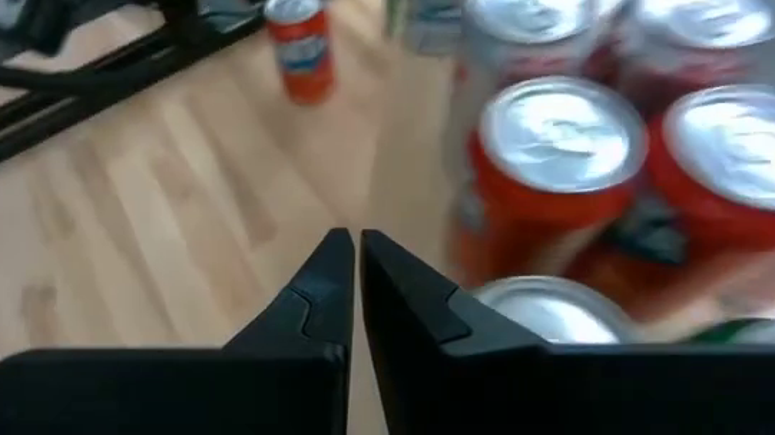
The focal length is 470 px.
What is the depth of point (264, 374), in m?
0.036
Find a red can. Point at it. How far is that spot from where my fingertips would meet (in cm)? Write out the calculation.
Where the fingertips would meet: at (365, 251), depth ≈ 10.9 cm
Red can: at (694, 235), depth ≈ 16.6 cm
Ahead = object depth − fingertip depth = 16.6 − 10.9 = 5.7 cm
Right of the fingertips ≈ 12.4 cm
Down from the fingertips ≈ 0.4 cm
Distance = √(ahead² + right² + down²) = √(5.7² + 12.4² + 0.4²) = 13.7 cm
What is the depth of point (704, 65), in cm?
19.2
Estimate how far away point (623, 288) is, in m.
0.216
